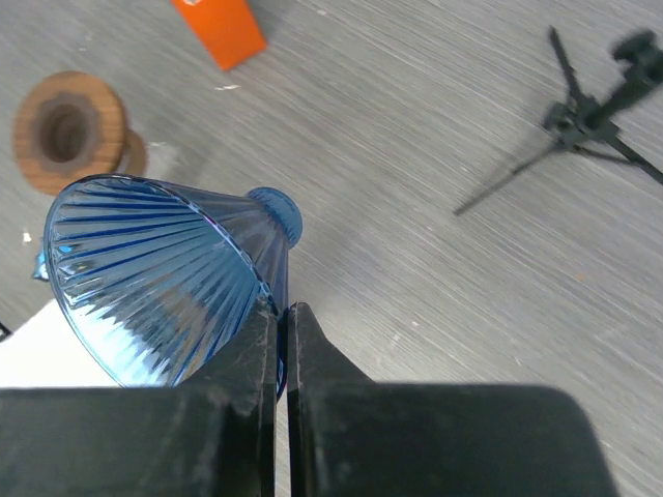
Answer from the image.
Tell me the distance from the camera to the spot at pixel (605, 215). Use inches.
16.4 inches
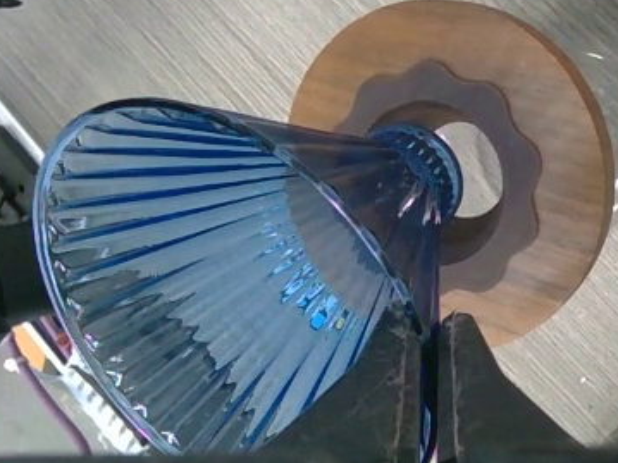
Tell me the distance from the camera to the spot at pixel (226, 357). Use inches.
7.3 inches
